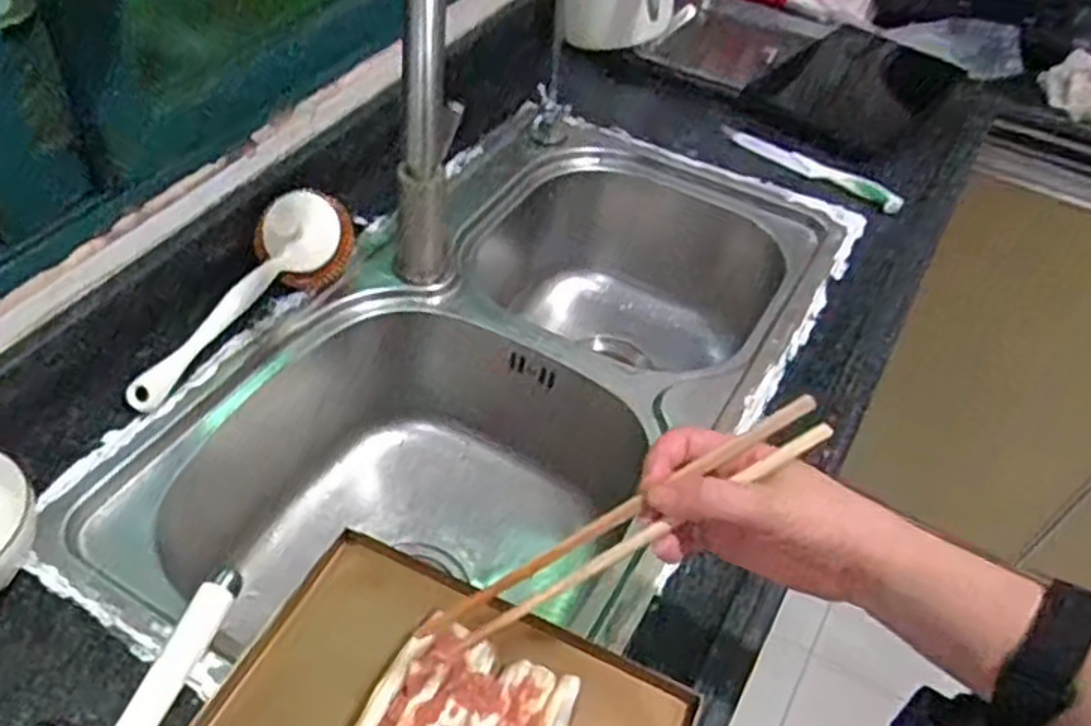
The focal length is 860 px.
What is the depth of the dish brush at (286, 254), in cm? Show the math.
Opposite edges: (319, 191), (145, 414)
Actual size across the line of sight ≈ 23.4 cm
Apparent size = √((319 - 145)² + (414 - 191)²) = 283 px
Distance from the camera = focal length · actual size / apparent size = 860 · 23.4 / 283 = 71.1 cm
